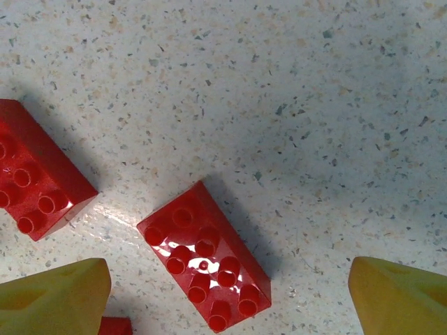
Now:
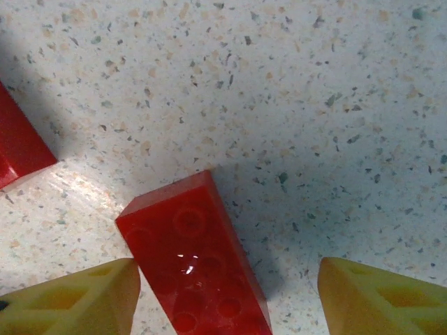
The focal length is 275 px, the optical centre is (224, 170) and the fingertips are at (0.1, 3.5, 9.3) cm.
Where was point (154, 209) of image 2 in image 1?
[159, 212]
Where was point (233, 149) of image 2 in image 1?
[215, 161]
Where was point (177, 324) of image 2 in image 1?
[191, 299]
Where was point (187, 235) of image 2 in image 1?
[184, 227]
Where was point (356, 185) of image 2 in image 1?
[318, 171]
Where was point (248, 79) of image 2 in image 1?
[214, 109]
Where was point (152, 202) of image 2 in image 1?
[159, 208]
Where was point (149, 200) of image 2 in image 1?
[159, 208]
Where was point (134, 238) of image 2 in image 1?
[149, 234]
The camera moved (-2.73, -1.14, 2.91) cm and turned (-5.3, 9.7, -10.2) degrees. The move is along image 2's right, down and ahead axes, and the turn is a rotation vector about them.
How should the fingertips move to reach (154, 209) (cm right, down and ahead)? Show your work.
Match in image 1: (159, 212)
Lens distortion: small
With the camera's turn undone = (159, 212) rotated by (5.3, -9.7, 10.2) degrees = (104, 171)
Parallax in x = 104 − 154 = -50 px
Pixels from centre = 104 − 224 = -120 px
Depth = (focal length × move right − pixels from centre × move ahead) / parallax = (275 × (-2.73) − (-120) × 2.91) / (-50) = (-750.75 − (-349.2)) / (-50) = -401.55 / (-50) = 8.0 cm
Right of the camera = (x − centre x) × depth / focal length = (154 − 224) × 8.0 / 275 = -2.0 cm
Down from the camera = (y − centre y) × depth / focal length = (209 − 170) × 8.0 / 275 = 1.1 cm
From the fingertips = (right, down, depth) − fingertips = (-2.0, 1.1, 8.0) − (0.1, 3.5, 9.3) = (-2.1, -2.4, -1.3) cm
Between the fingers? no
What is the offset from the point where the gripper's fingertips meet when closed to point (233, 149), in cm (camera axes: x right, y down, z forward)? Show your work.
Match in image 1: (215, 161)
Lens distortion: small
With the camera's turn undone = (215, 161) rotated by (5.3, -9.7, 10.2) degrees = (172, 129)
Parallax in x = 172 − 233 = -61 px
Pixels from centre = 172 − 224 = -52 px
Depth = (focal length × move right − pixels from centre × move ahead) / parallax = (275 × (-2.73) − (-52) × 2.91) / (-61) = (-750.75 − (-151.32)) / (-61) = -599.43 / (-61) = 9.8 cm
Right of the camera = (x − centre x) × depth / focal length = (233 − 224) × 9.8 / 275 = 0.3 cm
Down from the camera = (y − centre y) × depth / focal length = (149 − 170) × 9.8 / 275 = -0.7 cm
From the fingertips = (right, down, depth) − fingertips = (0.3, -0.7, 9.8) − (0.1, 3.5, 9.3) = (0.2, -4.2, 0.5) cm
Between the fingers? no
